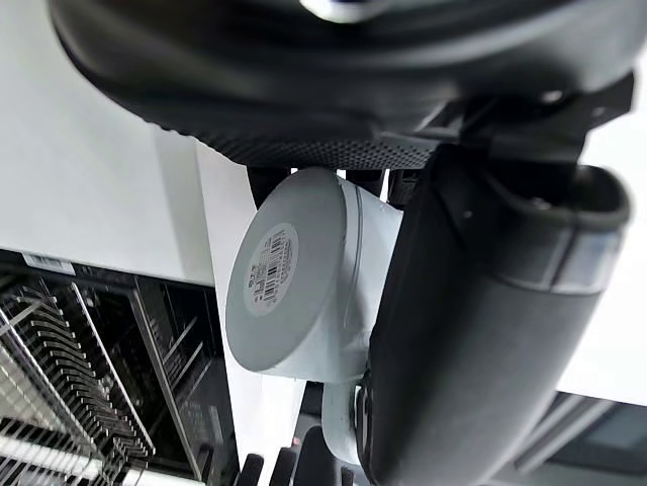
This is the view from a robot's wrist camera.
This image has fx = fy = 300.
### camera to the cup located at 304,285 distance pls
Answer in centimeters. Just the number.
8.0

### camera to the surface at 279,18 distance pls
Answer in centimeters. Just the number.
3.7

### camera to the surface at 95,206 distance pls
Answer in centimeters. Just the number.
25.1

### camera to the surface at 435,416 distance pls
Answer in centimeters. Just the number.
5.1

### camera to the surface at 389,222 distance pls
Answer in centimeters. Just the number.
8.9

### camera to the surface at 280,219 distance pls
Answer in centimeters. Just the number.
10.1

### Next, the distance between the surface at 70,57 and the cup located at 304,285. Answer in centimeters. Just the number.
6.1

